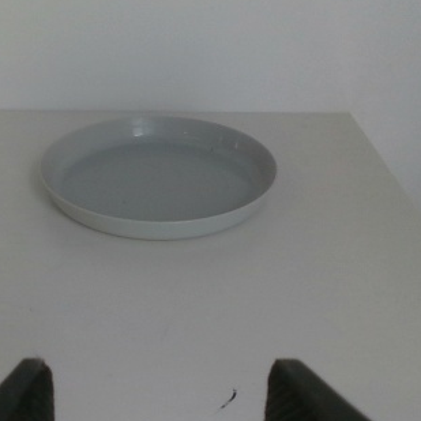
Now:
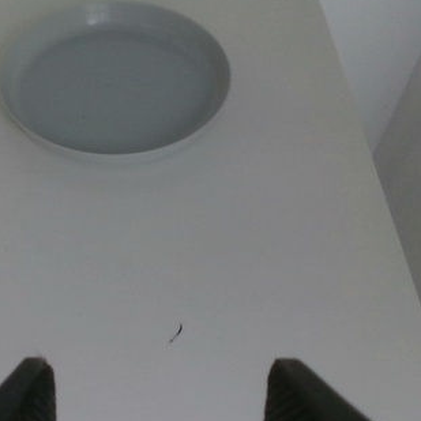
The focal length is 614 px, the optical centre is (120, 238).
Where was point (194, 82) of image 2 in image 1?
[240, 179]
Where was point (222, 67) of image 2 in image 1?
[269, 163]
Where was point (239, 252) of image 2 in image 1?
[301, 321]
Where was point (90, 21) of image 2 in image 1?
[135, 134]
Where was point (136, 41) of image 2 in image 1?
[180, 150]
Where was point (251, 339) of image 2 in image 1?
hidden
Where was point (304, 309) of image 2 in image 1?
[389, 380]
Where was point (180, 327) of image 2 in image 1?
[234, 393]
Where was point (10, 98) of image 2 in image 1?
[50, 184]
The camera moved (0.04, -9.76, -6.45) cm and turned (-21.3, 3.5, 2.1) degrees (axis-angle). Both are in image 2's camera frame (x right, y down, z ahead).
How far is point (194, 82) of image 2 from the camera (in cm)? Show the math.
Match in image 1: (240, 179)
Lens distortion: small
Without the rotation = (240, 179) rotated by (21.3, -3.5, -2.1) degrees = (206, -74)
Parallax in y = -74 - 82 = -156 px
Pixels from centre = -74 - 238 = -312 px
Depth = (focal length * move down - pixels from centre * move ahead) / parallax = (614 * (-9.76) - (-312) * (-6.45)) / (-156) = (-5992.64 - 2012.4) / (-156) = -8005.04 / (-156) = 51.3 cm
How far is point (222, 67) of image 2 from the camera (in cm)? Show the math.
Match in image 1: (269, 163)
Lens distortion: small
Without the rotation = (269, 163) rotated by (21.3, -3.5, -2.1) degrees = (238, -95)
Parallax in y = -95 - 67 = -162 px
Pixels from centre = -95 - 238 = -333 px
Depth = (focal length * move down - pixels from centre * move ahead) / parallax = (614 * (-9.76) - (-333) * (-6.45)) / (-162) = (-5992.64 - 2147.85) / (-162) = -8140.49 / (-162) = 50.2 cm
